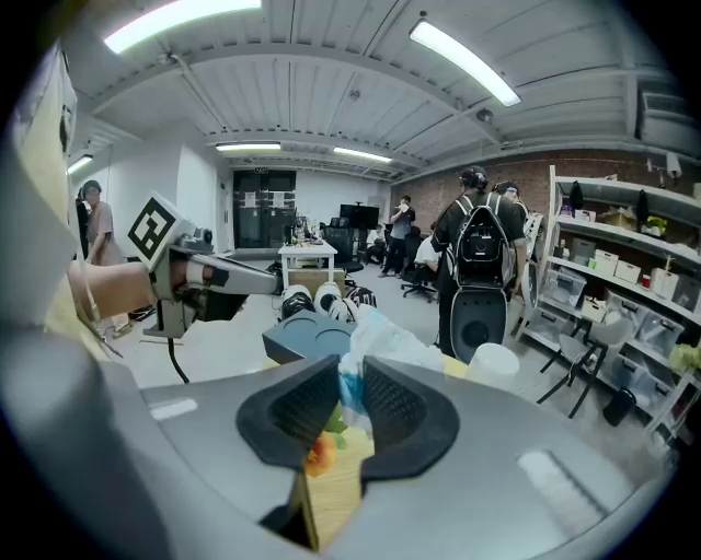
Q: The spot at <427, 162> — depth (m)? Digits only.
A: 3.398
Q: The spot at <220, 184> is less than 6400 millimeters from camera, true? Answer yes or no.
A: yes
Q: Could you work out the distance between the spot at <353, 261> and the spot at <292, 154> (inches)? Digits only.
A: 122.2
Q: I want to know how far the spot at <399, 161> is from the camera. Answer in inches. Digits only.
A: 127.0
